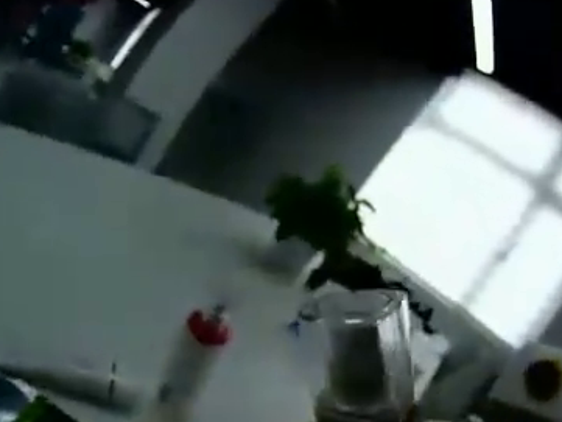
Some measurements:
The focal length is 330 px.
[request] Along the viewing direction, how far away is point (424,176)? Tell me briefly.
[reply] Seen from the camera, point (424,176) lies at a depth of 231 centimeters.
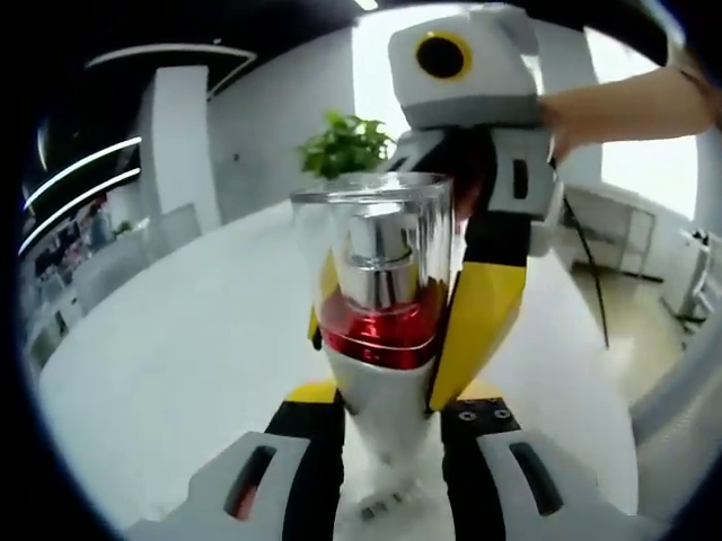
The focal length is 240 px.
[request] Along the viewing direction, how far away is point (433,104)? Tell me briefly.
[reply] Seen from the camera, point (433,104) lies at a depth of 10 centimeters.
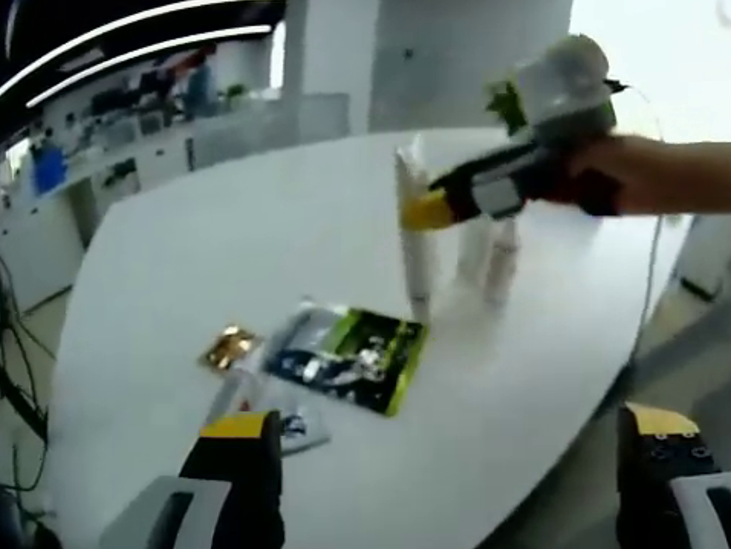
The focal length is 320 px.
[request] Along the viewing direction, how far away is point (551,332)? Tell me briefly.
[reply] Seen from the camera, point (551,332) lies at a depth of 33 centimeters.
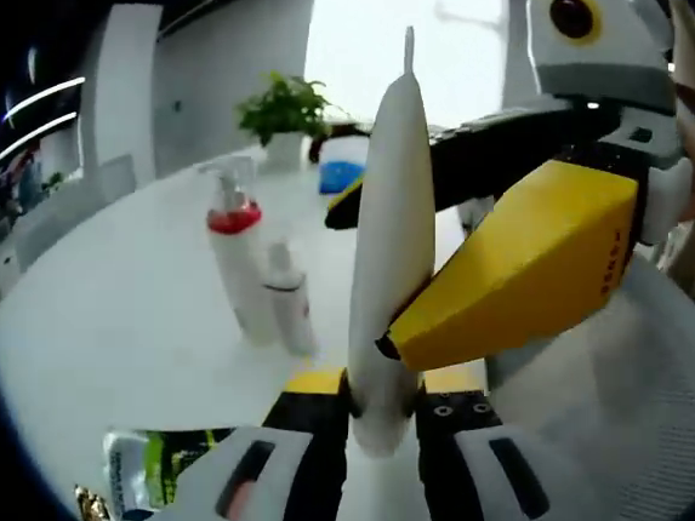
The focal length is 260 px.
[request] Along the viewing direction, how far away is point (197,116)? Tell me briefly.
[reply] Seen from the camera, point (197,116) lies at a depth of 212 centimeters.
